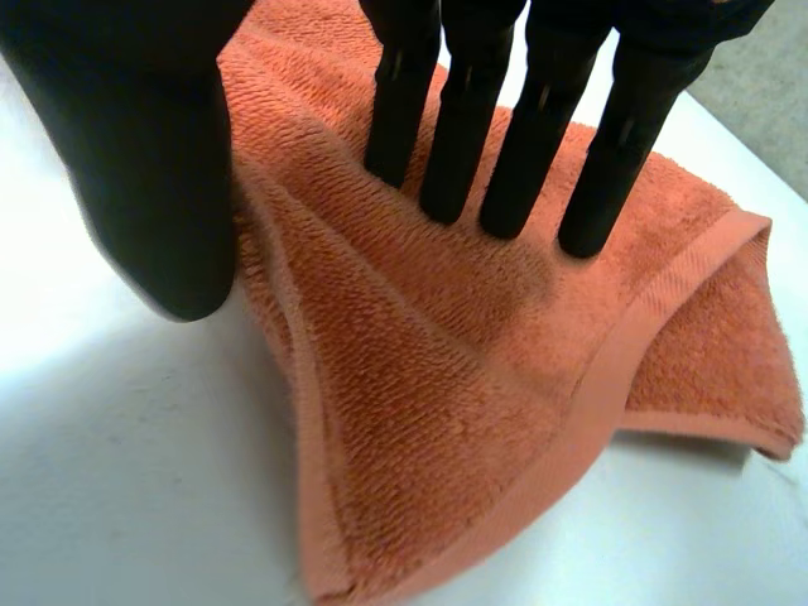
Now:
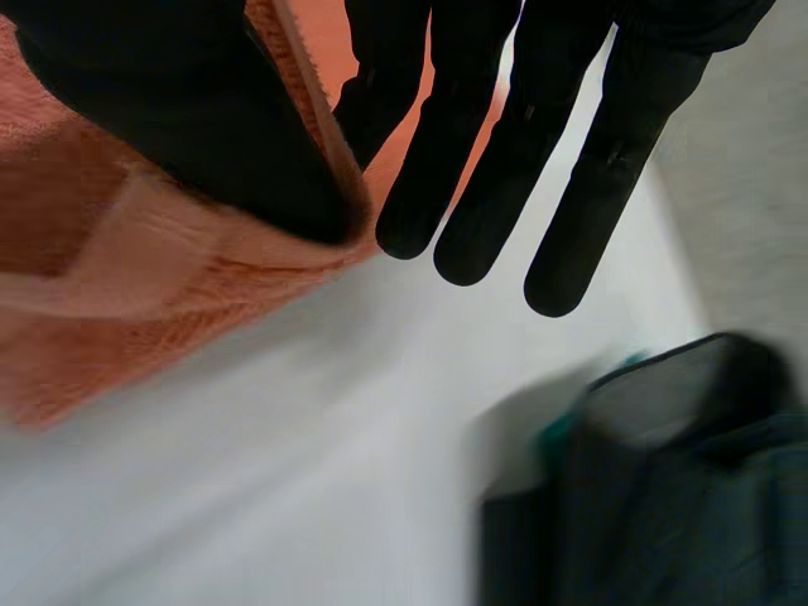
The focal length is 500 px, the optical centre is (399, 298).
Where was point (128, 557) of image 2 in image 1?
out of view
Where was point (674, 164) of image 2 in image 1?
[792, 145]
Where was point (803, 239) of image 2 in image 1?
out of view
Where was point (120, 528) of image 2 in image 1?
out of view
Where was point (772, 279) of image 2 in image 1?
out of view
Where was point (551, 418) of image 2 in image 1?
out of view
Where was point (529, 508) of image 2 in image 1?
out of view
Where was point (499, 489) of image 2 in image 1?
out of view
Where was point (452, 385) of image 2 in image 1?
out of view
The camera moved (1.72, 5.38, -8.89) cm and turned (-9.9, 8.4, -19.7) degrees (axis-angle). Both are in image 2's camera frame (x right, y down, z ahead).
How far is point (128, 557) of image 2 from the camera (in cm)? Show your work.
In image 1: out of view, so can't triangulate
Estimated depth ≈ 15.7 cm
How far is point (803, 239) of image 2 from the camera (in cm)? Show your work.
In image 1: out of view, so can't triangulate
Estimated depth ≈ 52.4 cm
